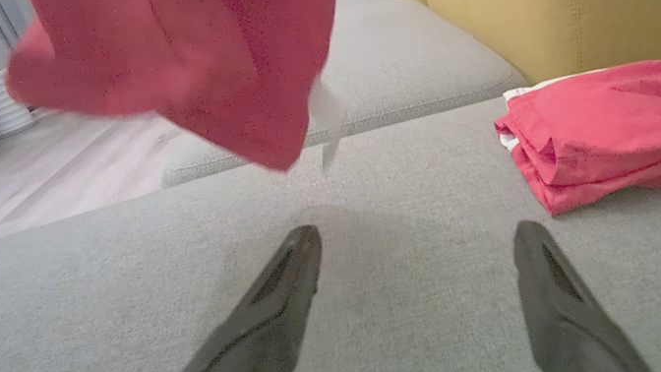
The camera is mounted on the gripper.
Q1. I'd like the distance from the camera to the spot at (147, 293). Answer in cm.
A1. 32.0

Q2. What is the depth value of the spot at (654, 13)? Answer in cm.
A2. 53.9

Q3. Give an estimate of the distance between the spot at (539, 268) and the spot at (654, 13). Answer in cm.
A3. 62.0

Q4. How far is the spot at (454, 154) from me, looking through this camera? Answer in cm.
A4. 37.3

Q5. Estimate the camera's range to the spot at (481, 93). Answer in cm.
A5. 64.3

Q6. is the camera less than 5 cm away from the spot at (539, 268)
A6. no

